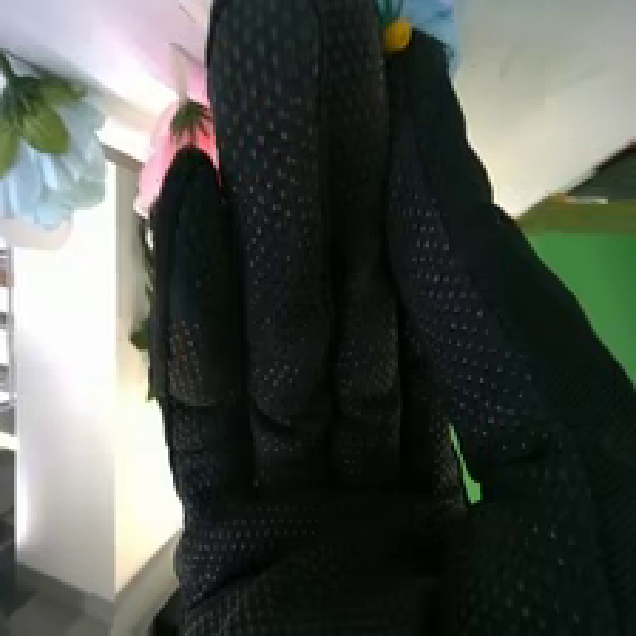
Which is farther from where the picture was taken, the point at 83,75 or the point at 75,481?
the point at 75,481

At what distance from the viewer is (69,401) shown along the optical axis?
2.702 meters

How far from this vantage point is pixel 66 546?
2729 millimetres

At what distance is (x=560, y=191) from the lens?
21.3cm

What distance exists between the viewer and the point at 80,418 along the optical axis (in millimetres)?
2696

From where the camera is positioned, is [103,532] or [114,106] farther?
[103,532]

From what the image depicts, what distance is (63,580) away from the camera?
2.736 metres

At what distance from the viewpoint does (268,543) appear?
0.072 meters

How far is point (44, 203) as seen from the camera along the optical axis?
134 mm

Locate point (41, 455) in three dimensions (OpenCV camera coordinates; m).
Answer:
(-2.415, 0.678, 2.741)

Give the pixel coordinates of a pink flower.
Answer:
(188, 134)

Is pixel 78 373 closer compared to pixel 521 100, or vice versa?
pixel 521 100

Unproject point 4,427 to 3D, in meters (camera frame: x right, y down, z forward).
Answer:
(-3.077, 0.608, 3.096)

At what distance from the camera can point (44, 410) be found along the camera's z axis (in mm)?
2729

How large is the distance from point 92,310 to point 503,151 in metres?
3.210

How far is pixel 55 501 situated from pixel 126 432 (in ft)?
2.171

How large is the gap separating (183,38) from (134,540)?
3464 millimetres

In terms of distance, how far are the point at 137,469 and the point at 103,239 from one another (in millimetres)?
1186

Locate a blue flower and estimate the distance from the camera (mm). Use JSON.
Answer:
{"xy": [55, 174], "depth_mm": 133}
